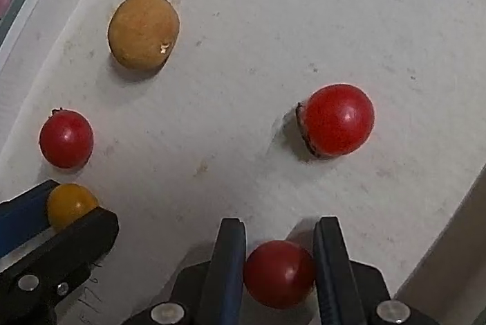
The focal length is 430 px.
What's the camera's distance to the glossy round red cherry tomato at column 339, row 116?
About 4.6 inches.
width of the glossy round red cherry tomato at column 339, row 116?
About 0.8 inches.
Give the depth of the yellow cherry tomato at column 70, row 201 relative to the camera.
About 5.8 inches.
